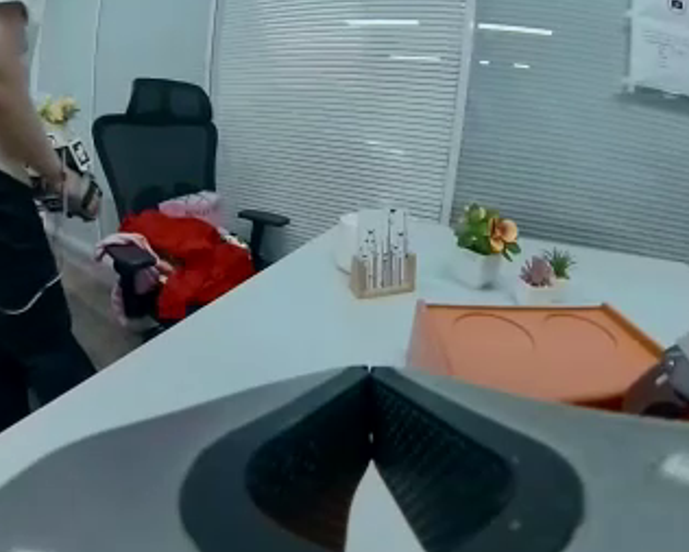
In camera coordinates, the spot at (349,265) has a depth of 22 in.
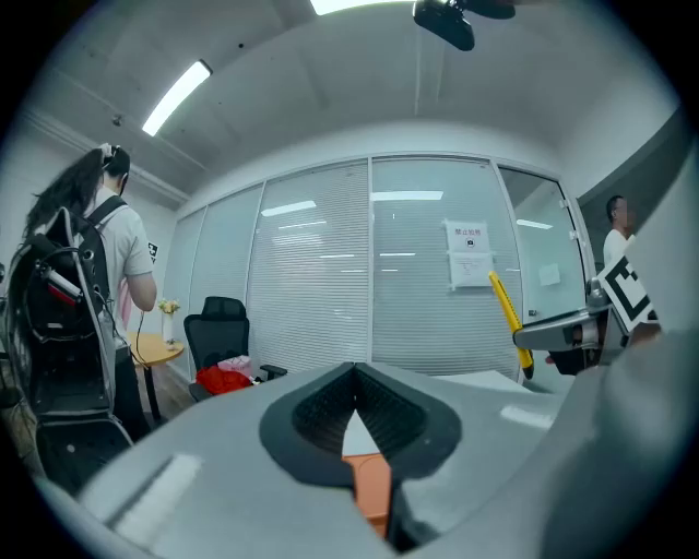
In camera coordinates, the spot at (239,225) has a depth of 56 in.
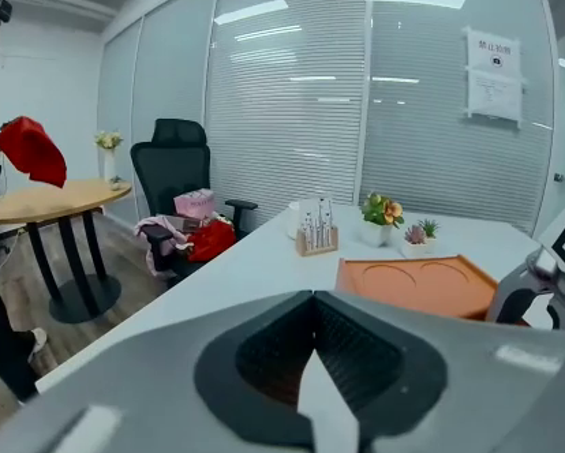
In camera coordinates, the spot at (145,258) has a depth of 70 in.
